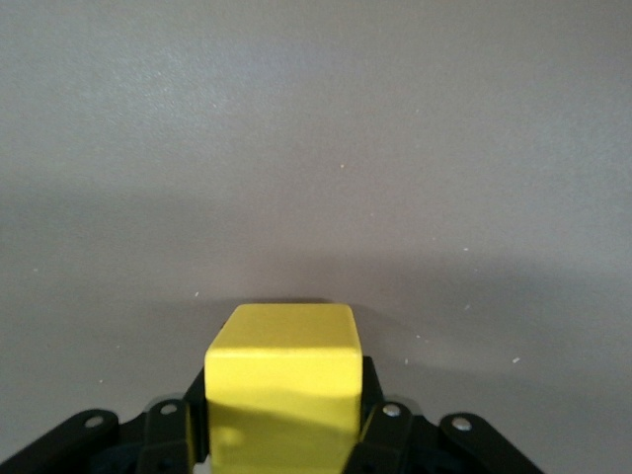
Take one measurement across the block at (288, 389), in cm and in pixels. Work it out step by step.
True size ≈ 5.0 cm
Opposite edges: (205, 389), (360, 389)
Size in pixels = 360 − 205 = 155 px
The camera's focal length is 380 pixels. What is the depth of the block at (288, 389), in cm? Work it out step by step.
Depth = focal length × true size / size in pixels = 380 × 5.0 / 155 = 12.3 cm
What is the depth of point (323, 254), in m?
0.172
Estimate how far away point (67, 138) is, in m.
0.169
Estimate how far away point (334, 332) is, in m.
0.137
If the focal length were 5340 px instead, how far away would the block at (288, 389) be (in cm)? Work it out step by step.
Depth = focal length × true size / size in pixels = 5340 × 5.0 / 155 = 172.3 cm
